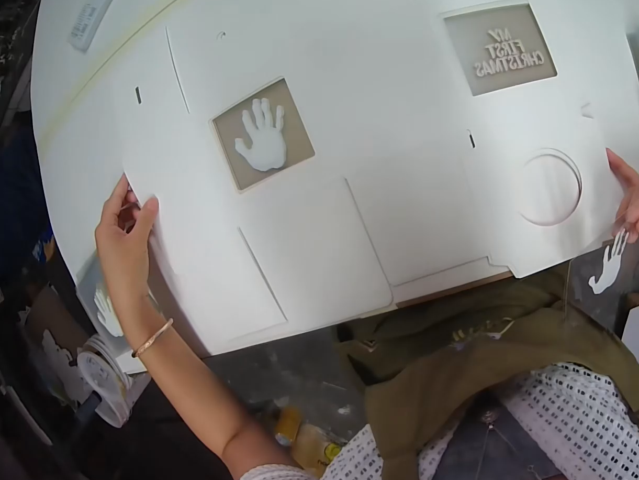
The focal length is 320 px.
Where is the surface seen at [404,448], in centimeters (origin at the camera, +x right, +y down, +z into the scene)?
(5.7, 16.3, 20.9)

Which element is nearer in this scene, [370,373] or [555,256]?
[555,256]

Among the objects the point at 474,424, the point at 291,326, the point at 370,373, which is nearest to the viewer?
the point at 474,424

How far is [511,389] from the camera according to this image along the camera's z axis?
210 mm

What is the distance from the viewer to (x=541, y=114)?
0.211m

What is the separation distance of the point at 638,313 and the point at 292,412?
5.174 feet

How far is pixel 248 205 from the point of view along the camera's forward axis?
300 mm

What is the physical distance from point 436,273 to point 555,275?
18.3 centimetres

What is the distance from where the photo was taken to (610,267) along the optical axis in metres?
0.168

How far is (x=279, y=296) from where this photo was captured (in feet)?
1.051

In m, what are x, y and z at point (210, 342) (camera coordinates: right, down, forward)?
(-0.141, 0.119, 0.369)

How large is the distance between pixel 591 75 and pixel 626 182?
11.1cm

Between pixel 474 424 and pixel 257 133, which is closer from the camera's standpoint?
pixel 474 424

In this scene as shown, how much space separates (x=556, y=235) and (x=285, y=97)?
278mm

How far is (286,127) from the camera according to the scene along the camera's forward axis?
0.894 feet

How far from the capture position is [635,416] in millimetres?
122

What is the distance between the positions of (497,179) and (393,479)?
0.842ft

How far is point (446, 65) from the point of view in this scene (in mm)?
222

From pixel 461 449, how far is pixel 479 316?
0.163 meters

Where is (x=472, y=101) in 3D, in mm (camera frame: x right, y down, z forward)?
(116, -116, 224)

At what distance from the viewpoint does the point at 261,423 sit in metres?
1.291

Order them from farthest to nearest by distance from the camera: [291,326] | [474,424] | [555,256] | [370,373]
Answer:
1. [370,373]
2. [291,326]
3. [555,256]
4. [474,424]
